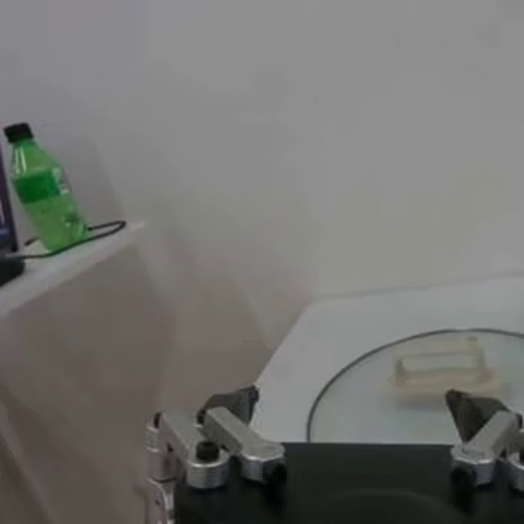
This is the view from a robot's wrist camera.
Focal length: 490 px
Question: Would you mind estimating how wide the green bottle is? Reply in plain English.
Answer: The green bottle is approximately 64 mm in width.

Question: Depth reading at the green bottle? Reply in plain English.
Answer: From the look of it, the green bottle is 626 mm from the camera.

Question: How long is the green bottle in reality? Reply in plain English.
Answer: The object referred to as the green bottle is roughly 165 mm long.

